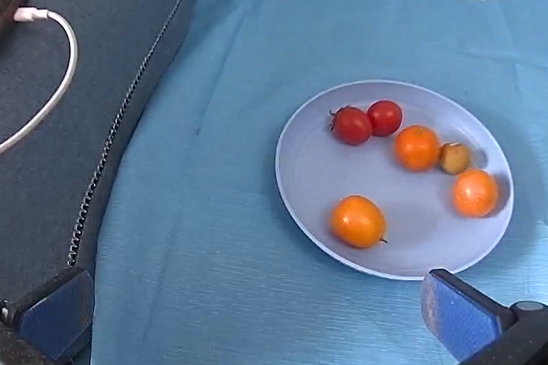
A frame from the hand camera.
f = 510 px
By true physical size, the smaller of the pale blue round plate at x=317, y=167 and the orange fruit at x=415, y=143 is the orange fruit.
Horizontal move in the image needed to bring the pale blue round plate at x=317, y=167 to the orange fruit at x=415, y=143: right.
